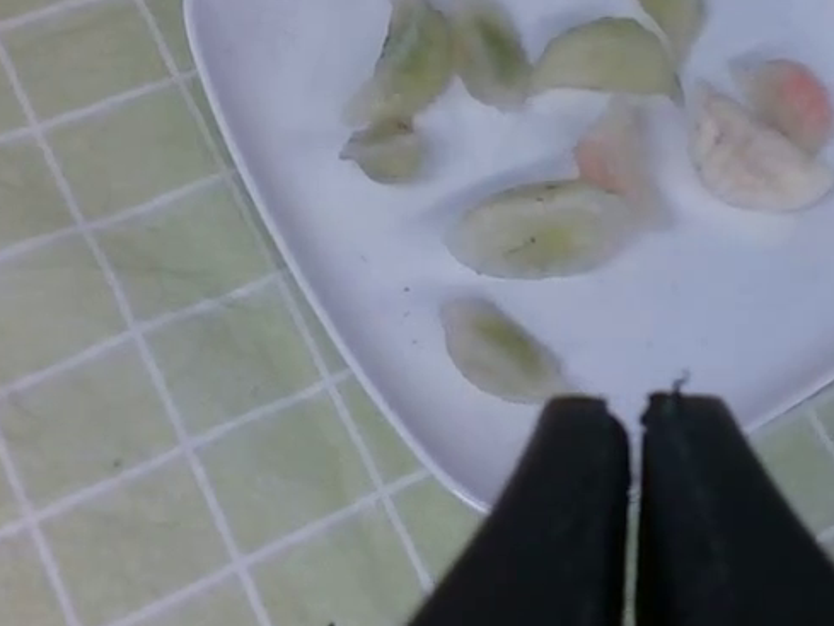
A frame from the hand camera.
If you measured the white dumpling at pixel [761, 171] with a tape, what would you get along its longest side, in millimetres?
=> 49 millimetres
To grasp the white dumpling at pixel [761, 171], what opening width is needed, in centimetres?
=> 3 centimetres
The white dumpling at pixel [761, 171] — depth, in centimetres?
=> 54 centimetres
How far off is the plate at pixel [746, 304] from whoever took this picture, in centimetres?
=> 53 centimetres
